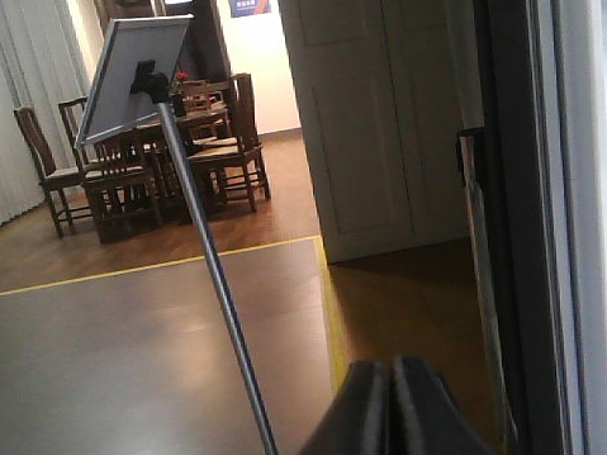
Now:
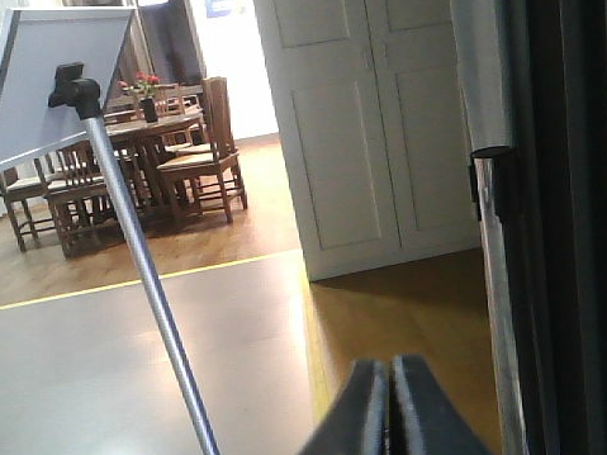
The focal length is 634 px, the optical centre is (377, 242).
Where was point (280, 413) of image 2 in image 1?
[301, 373]
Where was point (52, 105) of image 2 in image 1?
[132, 92]
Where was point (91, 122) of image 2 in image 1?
[162, 106]
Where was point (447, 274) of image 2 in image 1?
[456, 257]
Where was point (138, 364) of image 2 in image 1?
[173, 333]
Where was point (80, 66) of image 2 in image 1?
[153, 62]
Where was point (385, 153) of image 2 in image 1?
[399, 145]
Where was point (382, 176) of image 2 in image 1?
[395, 166]
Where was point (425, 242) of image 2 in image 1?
[435, 228]
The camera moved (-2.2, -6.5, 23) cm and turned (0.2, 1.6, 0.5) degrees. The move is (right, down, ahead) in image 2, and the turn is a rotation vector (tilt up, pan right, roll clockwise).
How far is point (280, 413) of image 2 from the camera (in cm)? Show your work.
Same point in image 1: (301, 373)
Lens distortion: small
Without the rotation = (301, 373) rotated by (-0.2, -1.6, -0.5) degrees = (284, 377)
Parallax in y = 377 − 413 = -36 px
Pixels from centre = 377 − 242 = 135 px
Depth = (focal length × move down − pixels from centre × move ahead) / parallax = (634 × (-6.5) − 135 × 23) / (-36) = (-4121 − 3105) / (-36) = -7226 / (-36) = 200.7 cm
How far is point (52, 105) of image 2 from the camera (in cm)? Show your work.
Same point in image 1: (132, 92)
Lens distortion: small
Without the rotation = (132, 92) rotated by (-0.2, -1.6, -0.5) degrees = (110, 95)
Parallax in x = 110 − 52 = 58 px
Pixels from centre = 110 − 377 = -267 px
Depth = (focal length × move right − pixels from centre × move ahead) / parallax = (634 × (-2.2) − (-267) × 23) / 58 = (-1394.8 − (-6141)) / 58 = 4746.2 / 58 = 81.8 cm
